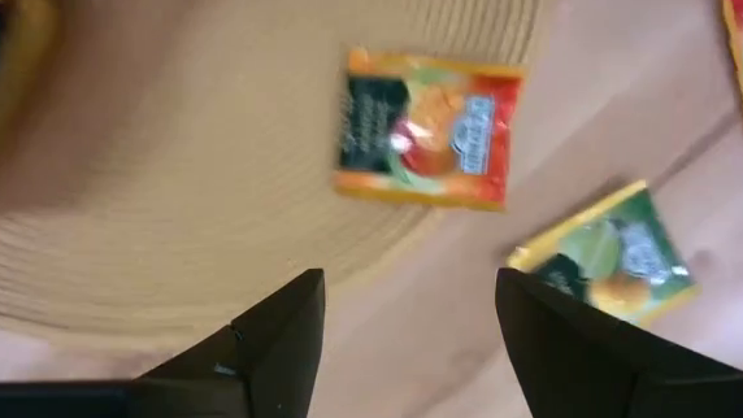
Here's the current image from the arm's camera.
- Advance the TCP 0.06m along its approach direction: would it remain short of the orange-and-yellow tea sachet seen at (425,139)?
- Yep.
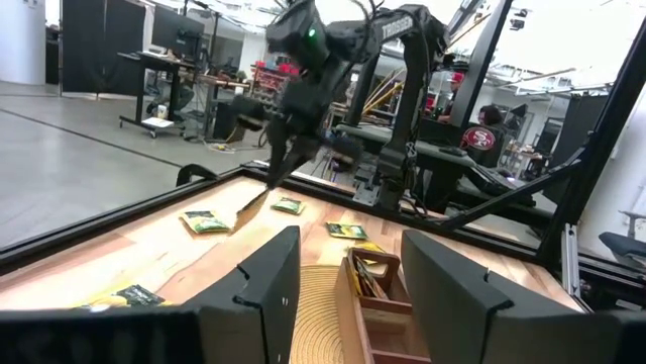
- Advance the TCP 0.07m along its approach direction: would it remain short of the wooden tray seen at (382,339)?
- Yep.
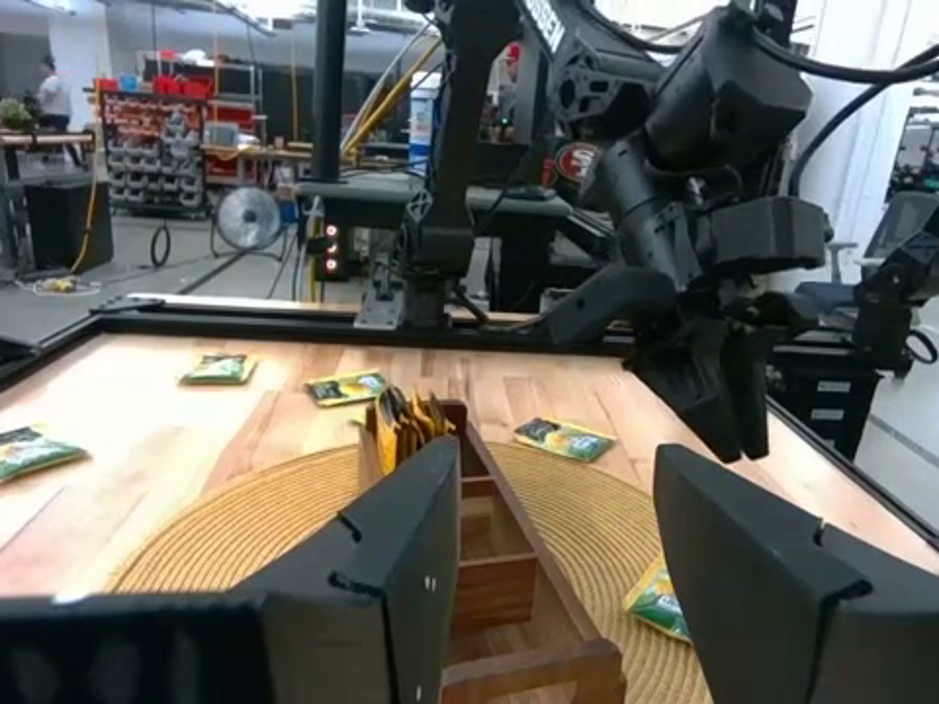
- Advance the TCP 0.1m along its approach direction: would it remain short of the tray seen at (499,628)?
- Yep.
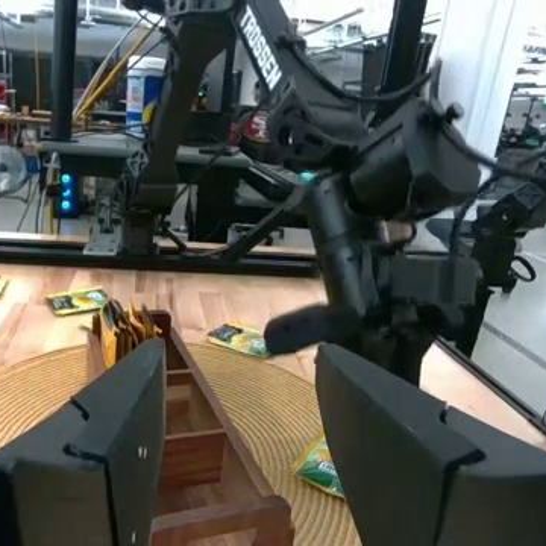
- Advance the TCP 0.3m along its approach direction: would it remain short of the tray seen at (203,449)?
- Nope.
